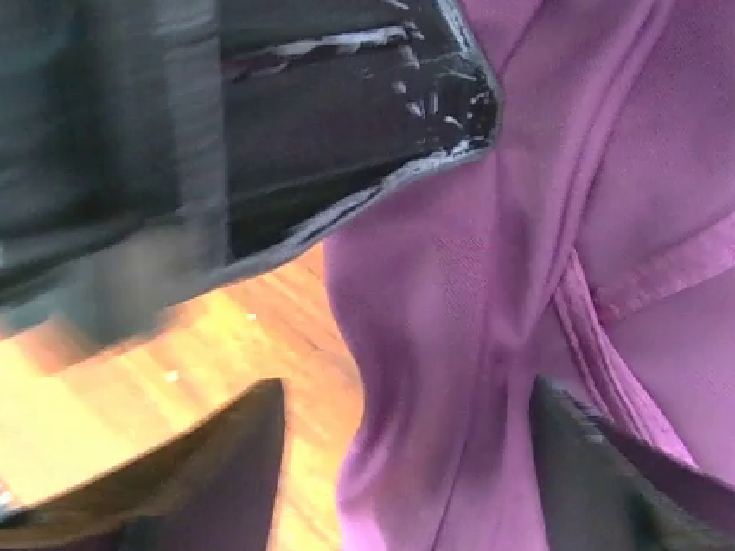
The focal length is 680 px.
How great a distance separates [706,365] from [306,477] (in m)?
0.124

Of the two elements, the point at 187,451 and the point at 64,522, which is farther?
the point at 187,451

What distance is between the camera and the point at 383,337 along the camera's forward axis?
15.5 centimetres

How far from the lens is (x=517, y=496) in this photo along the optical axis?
163 millimetres

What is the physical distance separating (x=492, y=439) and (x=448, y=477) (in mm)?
14

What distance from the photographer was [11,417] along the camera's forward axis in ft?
0.916

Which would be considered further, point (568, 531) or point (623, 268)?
point (623, 268)

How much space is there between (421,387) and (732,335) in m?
0.067

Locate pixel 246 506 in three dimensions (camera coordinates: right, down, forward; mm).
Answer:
(-20, 39, 114)

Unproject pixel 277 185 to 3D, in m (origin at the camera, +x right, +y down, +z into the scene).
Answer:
(-0.012, -0.012, 0.090)

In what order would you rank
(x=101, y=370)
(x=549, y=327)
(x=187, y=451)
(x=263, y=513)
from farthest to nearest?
(x=101, y=370), (x=549, y=327), (x=263, y=513), (x=187, y=451)

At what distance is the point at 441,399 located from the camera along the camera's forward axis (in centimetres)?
15.5

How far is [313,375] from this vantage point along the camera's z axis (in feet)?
0.630

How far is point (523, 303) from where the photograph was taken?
0.474ft

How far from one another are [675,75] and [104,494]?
0.381 feet

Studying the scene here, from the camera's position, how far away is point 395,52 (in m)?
0.102

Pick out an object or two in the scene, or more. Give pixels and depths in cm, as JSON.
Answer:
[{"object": "napkin", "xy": [433, 406], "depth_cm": 15.6}]

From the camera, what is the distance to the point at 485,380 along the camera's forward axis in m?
0.153
